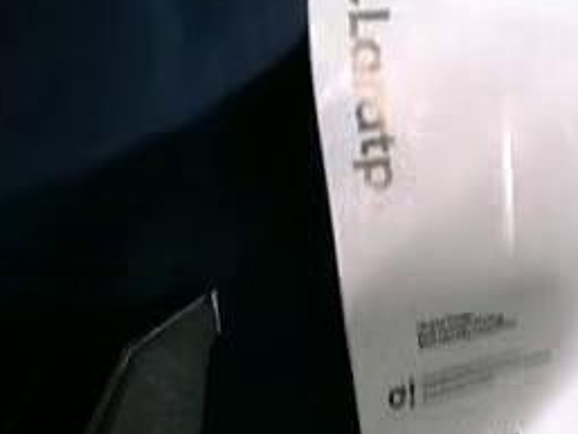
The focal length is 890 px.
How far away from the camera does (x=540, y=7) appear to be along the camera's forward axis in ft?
0.352

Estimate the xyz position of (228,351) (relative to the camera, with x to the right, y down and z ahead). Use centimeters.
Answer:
(-0.6, 1.4, 9.5)

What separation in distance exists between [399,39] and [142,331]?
4.3 cm

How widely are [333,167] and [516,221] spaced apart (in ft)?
0.083

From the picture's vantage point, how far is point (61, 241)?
0.087 m

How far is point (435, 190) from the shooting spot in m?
0.100

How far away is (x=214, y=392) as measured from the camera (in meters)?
0.094

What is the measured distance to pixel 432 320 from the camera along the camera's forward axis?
3.97 inches

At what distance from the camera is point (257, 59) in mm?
94

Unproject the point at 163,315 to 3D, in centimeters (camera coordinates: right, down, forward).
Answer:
(-1.1, 0.9, 8.5)

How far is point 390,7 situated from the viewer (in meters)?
0.096

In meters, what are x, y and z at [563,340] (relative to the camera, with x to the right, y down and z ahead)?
(0.035, 0.016, 0.109)

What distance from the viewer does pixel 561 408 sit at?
0.357 ft

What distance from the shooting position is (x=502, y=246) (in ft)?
0.342

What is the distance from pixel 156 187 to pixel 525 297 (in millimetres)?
46
